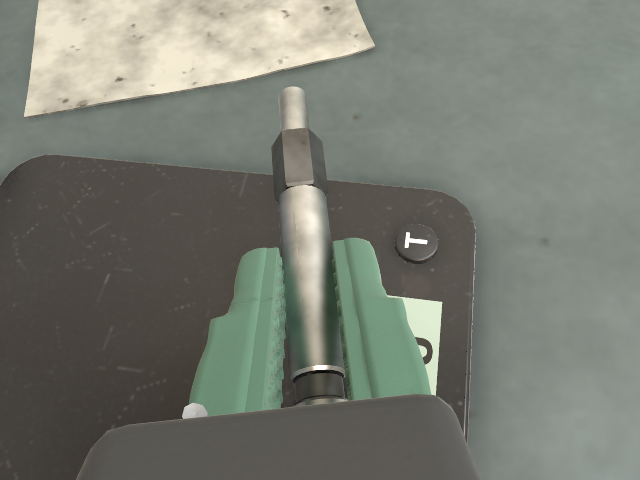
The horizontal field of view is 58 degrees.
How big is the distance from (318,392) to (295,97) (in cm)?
10.3

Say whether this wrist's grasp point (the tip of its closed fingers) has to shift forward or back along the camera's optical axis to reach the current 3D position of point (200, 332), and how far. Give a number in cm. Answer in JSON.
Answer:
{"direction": "forward", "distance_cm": 5.6}

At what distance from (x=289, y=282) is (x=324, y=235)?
0.059ft

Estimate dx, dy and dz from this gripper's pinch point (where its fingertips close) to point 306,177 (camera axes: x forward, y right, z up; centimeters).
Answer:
(0.7, -0.1, 2.8)

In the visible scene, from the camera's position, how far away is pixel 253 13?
1.149 feet

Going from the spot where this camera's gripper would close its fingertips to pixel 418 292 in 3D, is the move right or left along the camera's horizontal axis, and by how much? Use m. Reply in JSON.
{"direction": "right", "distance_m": 0.042}

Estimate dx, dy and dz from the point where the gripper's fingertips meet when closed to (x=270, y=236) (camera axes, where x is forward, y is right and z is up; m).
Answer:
(0.077, -0.018, 0.010)

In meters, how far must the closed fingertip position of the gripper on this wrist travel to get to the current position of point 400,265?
0.075

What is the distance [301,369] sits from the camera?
5.70 inches

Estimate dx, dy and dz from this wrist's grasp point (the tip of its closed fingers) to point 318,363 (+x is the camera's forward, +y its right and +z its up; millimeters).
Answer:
(-24, 3, -22)

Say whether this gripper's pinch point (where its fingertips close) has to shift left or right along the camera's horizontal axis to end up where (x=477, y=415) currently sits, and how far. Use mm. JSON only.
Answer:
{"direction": "right", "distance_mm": 63}

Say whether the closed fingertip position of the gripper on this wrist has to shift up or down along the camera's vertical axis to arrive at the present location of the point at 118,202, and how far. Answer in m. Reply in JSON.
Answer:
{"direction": "up", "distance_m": 0.026}

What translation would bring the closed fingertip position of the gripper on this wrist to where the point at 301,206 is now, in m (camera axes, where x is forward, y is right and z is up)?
(0.001, -0.002, 0.018)

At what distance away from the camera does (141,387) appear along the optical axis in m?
0.215

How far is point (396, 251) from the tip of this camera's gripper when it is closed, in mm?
77

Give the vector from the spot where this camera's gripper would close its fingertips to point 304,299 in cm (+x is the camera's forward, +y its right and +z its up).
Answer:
(-1.5, -0.1, -0.7)

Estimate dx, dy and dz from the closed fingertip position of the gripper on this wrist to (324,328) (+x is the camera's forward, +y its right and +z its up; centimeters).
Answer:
(-1.9, 0.4, -1.4)

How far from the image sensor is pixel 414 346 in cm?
11.1

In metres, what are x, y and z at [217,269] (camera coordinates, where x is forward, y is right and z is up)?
(0.239, -0.042, -0.012)
